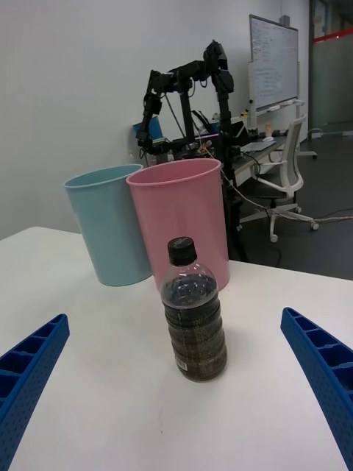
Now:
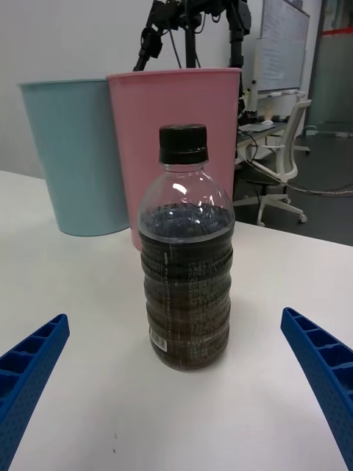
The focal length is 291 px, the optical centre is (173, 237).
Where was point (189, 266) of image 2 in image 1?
[192, 319]
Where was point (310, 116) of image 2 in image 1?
[313, 119]
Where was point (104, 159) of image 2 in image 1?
[129, 229]
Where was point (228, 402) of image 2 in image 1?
[227, 399]
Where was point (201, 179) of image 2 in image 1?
[194, 268]
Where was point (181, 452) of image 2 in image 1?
[200, 429]
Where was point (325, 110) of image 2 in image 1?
[327, 112]
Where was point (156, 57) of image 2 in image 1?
[157, 113]
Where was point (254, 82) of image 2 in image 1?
[251, 101]
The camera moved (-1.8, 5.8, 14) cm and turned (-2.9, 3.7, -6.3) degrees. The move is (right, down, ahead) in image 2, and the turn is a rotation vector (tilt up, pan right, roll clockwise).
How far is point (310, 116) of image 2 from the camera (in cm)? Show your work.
Same point in image 1: (313, 119)
Lens distortion: small
Corrected for the turn = (313, 119) rotated by (2.9, -3.7, 6.3) degrees = (306, 120)
Parallax in x = 306 - 310 = -4 px, too small to triangulate
Depth by eye ~ 603.2 cm
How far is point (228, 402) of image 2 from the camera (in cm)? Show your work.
Same point in image 1: (227, 399)
Lens distortion: small
Corrected for the turn = (227, 399) rotated by (2.9, -3.7, 6.3) degrees = (190, 383)
Parallax in x = 190 - 228 = -38 px
Pixels from centre = 190 - 173 = 17 px
Depth = (focal length * move right - pixels from centre * move ahead) / parallax = (291 * (-1.8) - 17 * 14) / (-38) = (-523.8 - 238) / (-38) = -761.8 / (-38) = 20.0 cm
